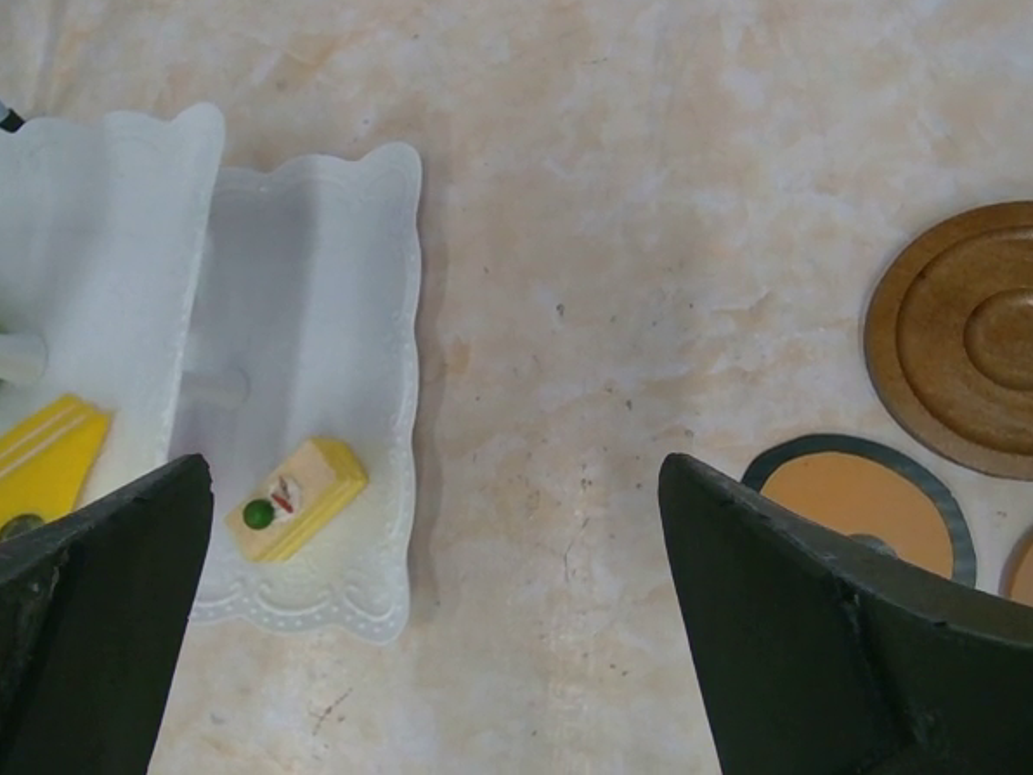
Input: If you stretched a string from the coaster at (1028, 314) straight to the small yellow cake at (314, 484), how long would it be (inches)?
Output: 12.1 in
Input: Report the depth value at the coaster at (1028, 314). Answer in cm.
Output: 29.2 cm
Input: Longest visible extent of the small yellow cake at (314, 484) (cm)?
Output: 7.1 cm
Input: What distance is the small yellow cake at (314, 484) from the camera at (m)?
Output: 0.355 m
